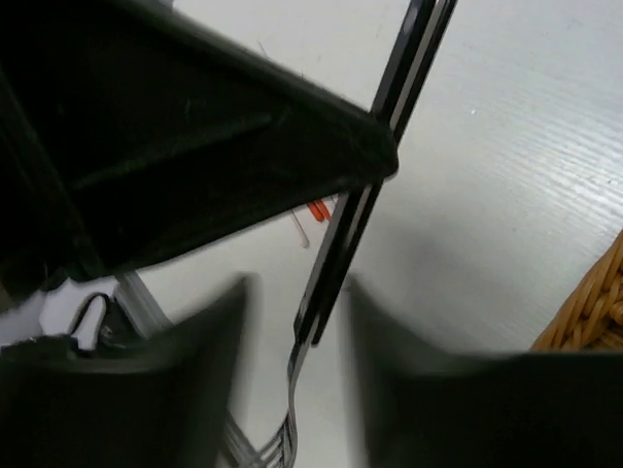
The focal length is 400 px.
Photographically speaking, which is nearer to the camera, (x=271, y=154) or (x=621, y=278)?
(x=271, y=154)

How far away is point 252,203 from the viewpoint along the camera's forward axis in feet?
0.354

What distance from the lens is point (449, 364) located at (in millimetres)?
67

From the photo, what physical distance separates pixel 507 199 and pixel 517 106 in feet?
0.206

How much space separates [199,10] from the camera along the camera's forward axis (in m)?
0.530

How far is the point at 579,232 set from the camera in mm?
239

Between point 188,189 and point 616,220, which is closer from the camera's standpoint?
point 188,189

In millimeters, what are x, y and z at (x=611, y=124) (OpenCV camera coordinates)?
(177, -65, 234)

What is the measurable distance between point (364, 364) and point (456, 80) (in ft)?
0.898

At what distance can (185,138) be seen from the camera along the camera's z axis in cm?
10.0

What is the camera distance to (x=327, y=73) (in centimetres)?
37.6

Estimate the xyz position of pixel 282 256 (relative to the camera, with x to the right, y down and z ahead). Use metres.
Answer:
(-0.028, 0.021, 0.387)

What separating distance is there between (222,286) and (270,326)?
81 mm

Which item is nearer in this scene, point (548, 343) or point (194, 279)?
point (548, 343)

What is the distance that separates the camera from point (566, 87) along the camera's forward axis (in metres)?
0.251

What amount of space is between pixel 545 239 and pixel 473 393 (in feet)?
0.827

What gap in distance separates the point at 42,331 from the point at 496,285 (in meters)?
0.788

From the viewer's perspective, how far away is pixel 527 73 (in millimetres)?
266

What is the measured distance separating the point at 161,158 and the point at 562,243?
240mm

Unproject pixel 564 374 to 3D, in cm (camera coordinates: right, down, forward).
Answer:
(2.1, 1.2, 3.2)

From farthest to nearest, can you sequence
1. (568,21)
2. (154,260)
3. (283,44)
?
(283,44), (568,21), (154,260)

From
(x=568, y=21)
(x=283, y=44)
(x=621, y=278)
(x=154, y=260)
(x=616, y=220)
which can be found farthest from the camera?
(x=283, y=44)

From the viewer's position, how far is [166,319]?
0.497 m
